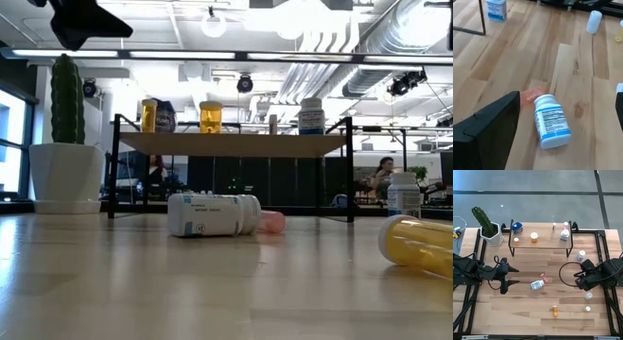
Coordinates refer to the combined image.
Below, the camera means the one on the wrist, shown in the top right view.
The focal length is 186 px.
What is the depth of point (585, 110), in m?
0.367
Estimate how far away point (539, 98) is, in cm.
33.0
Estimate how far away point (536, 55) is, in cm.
45.8
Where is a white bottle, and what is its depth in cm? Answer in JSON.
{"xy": [551, 121], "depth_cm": 29.9}
